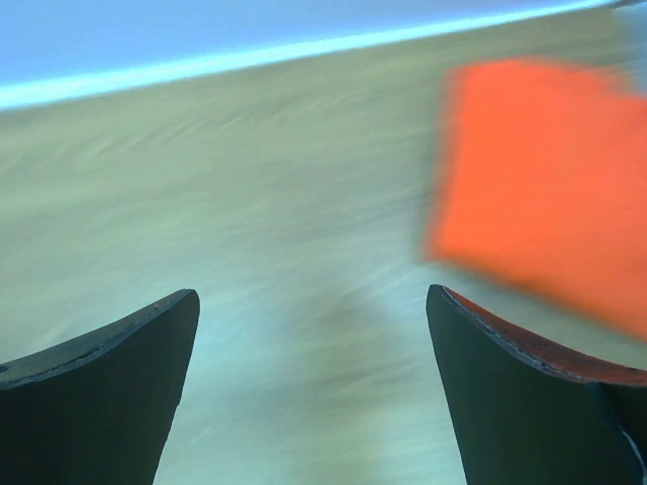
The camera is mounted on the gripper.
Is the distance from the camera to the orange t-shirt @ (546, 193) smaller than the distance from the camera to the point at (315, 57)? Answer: Yes
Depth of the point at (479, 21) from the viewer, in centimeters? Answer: 36 centimeters
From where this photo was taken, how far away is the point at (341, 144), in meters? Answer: 0.35 meters
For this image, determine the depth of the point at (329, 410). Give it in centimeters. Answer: 31 centimeters
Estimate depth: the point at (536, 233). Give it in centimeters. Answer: 29 centimeters
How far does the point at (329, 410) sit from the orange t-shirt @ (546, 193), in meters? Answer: 0.23 meters
